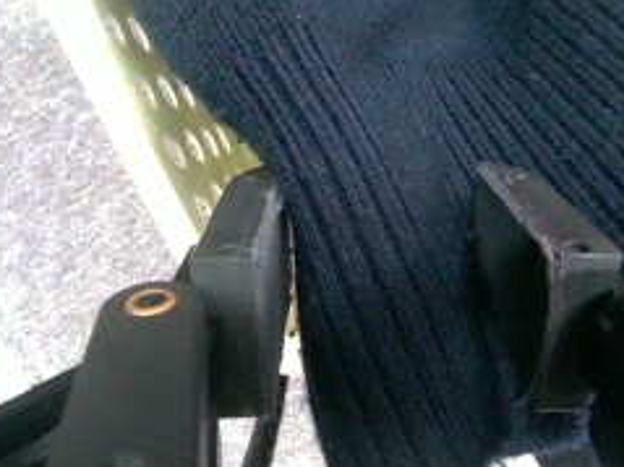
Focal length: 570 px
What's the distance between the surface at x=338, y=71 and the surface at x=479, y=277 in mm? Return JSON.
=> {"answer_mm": 48}
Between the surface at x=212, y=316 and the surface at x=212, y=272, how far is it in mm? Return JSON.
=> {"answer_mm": 7}
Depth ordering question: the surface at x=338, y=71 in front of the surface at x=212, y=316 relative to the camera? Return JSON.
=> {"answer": false}
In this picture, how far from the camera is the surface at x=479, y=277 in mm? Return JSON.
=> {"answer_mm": 103}
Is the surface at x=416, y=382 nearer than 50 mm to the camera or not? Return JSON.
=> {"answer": false}
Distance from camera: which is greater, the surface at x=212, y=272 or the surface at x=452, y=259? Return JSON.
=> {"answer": "surface at x=452, y=259"}
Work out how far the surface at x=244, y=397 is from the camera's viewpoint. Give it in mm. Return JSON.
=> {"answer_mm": 83}
